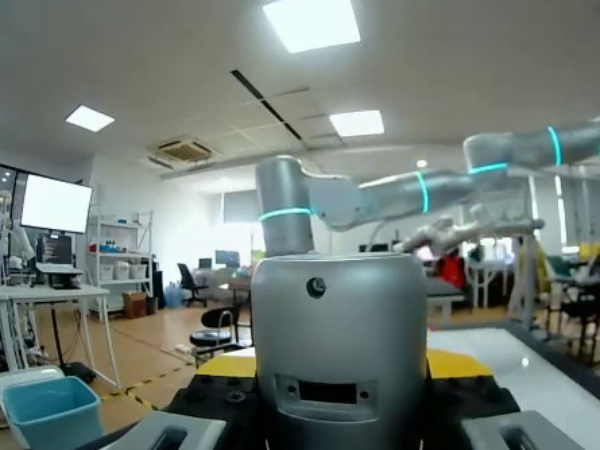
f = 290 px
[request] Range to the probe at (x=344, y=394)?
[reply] approx. 0.2 feet
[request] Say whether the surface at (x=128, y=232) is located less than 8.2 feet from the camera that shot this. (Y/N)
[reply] N
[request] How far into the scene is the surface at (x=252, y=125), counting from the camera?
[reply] approx. 11.6 feet
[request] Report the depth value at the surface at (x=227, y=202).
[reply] approx. 19.3 feet
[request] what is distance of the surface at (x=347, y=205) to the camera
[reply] approx. 1.9 feet
